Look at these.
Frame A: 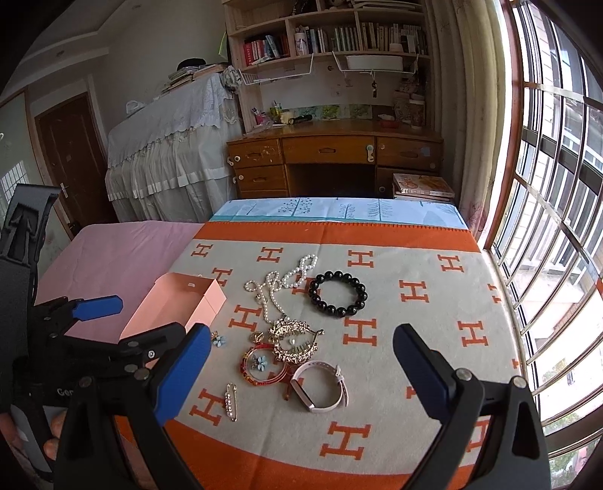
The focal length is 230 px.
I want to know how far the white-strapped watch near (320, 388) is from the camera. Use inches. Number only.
9.7

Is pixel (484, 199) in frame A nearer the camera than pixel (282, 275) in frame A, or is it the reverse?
pixel (282, 275) in frame A

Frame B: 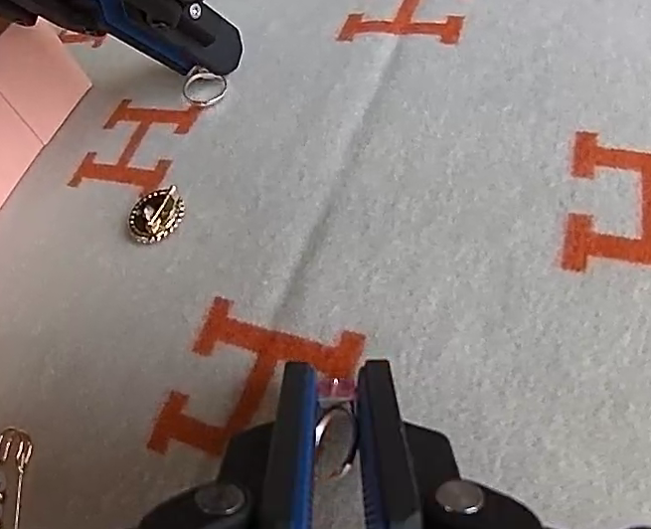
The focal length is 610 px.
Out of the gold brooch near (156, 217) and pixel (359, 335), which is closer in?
pixel (359, 335)

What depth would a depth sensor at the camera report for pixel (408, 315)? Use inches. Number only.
5.7

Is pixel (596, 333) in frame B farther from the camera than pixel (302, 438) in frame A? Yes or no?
No

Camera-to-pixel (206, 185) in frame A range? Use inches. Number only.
51.0

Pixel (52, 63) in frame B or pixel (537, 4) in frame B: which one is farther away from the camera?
pixel (52, 63) in frame B

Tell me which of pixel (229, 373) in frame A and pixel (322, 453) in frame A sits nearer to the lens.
pixel (322, 453) in frame A

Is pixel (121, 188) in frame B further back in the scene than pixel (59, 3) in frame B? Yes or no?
Yes

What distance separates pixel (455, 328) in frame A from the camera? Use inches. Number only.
10.6

